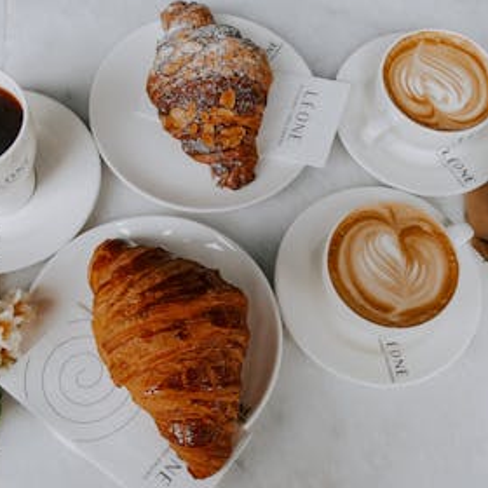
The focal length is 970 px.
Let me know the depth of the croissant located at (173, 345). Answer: I'd estimate 0.63m.
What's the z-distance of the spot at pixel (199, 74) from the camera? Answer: Somewhere near 0.70m.
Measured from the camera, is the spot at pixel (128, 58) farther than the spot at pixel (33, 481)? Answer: Yes.
